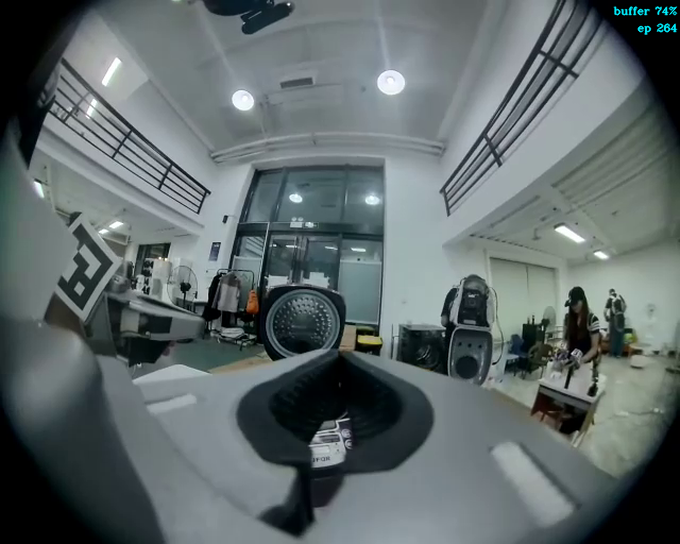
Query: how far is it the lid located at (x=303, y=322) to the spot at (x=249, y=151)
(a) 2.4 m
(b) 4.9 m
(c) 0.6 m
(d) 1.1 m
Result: (b) 4.9 m
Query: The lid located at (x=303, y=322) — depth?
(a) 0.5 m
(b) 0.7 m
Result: (a) 0.5 m
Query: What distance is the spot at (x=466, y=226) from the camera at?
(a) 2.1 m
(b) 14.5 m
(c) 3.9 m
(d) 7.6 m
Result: (a) 2.1 m
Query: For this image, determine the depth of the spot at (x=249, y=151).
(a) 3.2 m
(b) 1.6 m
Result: (a) 3.2 m
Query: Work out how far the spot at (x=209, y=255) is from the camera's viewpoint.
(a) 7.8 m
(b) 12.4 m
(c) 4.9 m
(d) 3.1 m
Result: (d) 3.1 m
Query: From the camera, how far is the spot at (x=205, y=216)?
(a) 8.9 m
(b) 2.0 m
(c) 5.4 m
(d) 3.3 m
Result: (d) 3.3 m
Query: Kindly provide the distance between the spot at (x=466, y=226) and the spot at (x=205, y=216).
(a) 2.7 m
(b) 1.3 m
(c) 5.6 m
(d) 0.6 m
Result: (c) 5.6 m
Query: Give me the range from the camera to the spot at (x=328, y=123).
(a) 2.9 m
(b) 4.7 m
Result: (a) 2.9 m
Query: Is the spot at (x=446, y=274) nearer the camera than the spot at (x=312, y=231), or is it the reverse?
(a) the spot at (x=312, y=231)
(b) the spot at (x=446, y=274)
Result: (b) the spot at (x=446, y=274)
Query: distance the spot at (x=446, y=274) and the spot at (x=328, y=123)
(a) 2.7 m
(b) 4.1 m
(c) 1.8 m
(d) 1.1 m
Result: (b) 4.1 m
